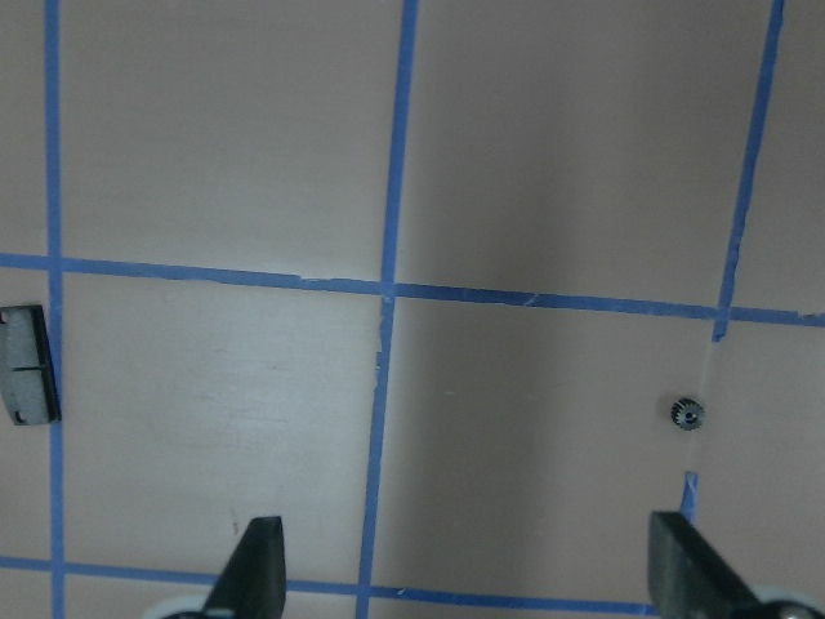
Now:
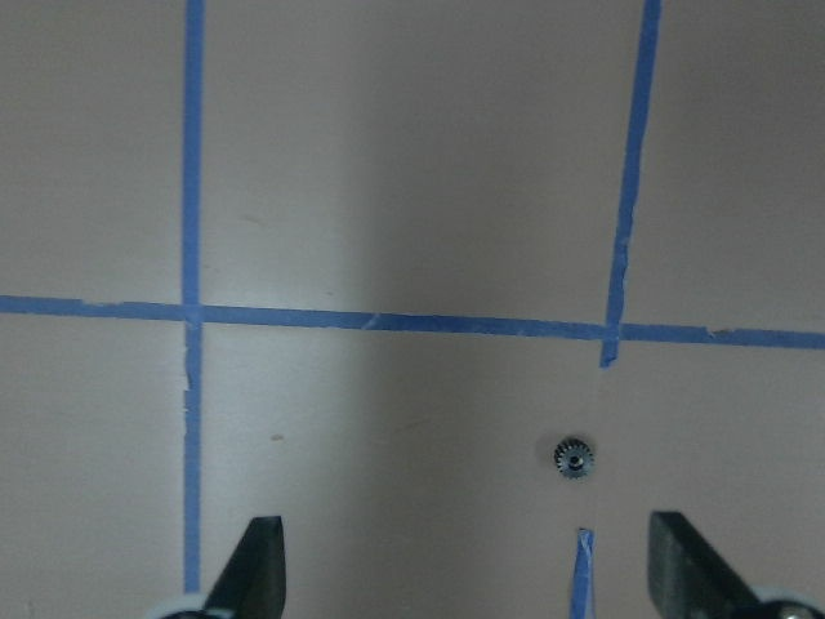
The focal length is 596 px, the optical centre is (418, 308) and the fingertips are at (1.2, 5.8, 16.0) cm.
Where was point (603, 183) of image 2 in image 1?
[724, 194]
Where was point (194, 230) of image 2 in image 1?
[395, 222]
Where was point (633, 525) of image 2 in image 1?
[731, 471]
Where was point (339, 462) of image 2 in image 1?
[499, 414]
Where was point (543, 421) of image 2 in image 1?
[664, 383]
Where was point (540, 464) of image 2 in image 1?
[660, 418]
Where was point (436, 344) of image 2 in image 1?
[582, 320]
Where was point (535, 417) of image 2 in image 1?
[658, 380]
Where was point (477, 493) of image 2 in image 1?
[608, 440]
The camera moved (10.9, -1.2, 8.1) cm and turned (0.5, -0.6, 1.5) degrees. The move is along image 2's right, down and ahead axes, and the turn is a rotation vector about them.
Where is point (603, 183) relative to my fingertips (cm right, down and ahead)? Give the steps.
In image 1: (724, 194)
Lens distortion: small
Corrected for the turn = (724, 194) rotated by (-0.5, 0.6, -1.5) degrees = (728, 191)
Shift in x = 728 − 603 = 125 px
Pixels from centre = 728 − 418 = 310 px
Depth = (focal length × move right − pixels from centre × move ahead) ÷ shift = (596 × 10.9 − 310 × 8.1) ÷ 125 = (6496.4 − 2511) ÷ 125 = 3985.4 ÷ 125 = 31.9 cm
Right of the camera = (x − centre x) × depth ÷ focal length = (603 − 418) × 31.9 ÷ 596 = 9.9 cm
Down from the camera = (y − centre y) × depth ÷ focal length = (183 − 308) × 31.9 ÷ 596 = -6.7 cm
Offset = (right, down, depth) − fingertips = (9.9, -6.7, 31.9) − (1.2, 5.8, 16.0) = (8.7, -12.5, 15.9) cm
Between the fingers? no
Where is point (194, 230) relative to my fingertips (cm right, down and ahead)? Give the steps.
In image 1: (395, 222)
Lens distortion: small
Corrected for the turn = (395, 222) rotated by (-0.5, 0.6, -1.5) degrees = (399, 228)
Shift in x = 399 − 194 = 205 px
Pixels from centre = 399 − 418 = -19 px
Depth = (focal length × move right − pixels from centre × move ahead) ÷ shift = (596 × 10.9 − (-19) × 8.1) ÷ 205 = (6496.4 − (-153.9)) ÷ 205 = 6650.3 ÷ 205 = 32.4 cm
Right of the camera = (x − centre x) × depth ÷ focal length = (194 − 418) × 32.4 ÷ 596 = -12.2 cm
Down from the camera = (y − centre y) × depth ÷ focal length = (230 − 308) × 32.4 ÷ 596 = -4.2 cm
Offset = (right, down, depth) − fingertips = (-12.2, -4.2, 32.4) − (1.2, 5.8, 16.0) = (-13.4, -10.0, 16.4) cm
Between the fingers? no
